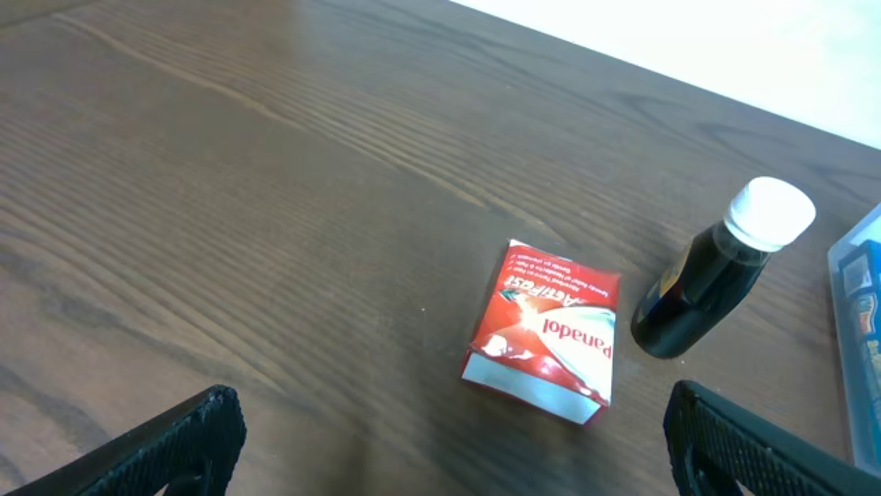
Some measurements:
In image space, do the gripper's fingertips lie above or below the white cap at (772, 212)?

In the 2D image, the gripper's fingertips are below the white cap at (772, 212).

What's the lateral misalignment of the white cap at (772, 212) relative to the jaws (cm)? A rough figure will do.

About 15 cm right, I think.

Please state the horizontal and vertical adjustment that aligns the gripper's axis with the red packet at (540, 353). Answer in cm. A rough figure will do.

Move 5 cm right and 7 cm down.

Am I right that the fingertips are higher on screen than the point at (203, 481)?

Yes.

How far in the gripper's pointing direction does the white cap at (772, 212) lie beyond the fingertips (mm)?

The white cap at (772, 212): 113 mm.

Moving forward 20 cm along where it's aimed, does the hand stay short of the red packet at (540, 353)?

No.

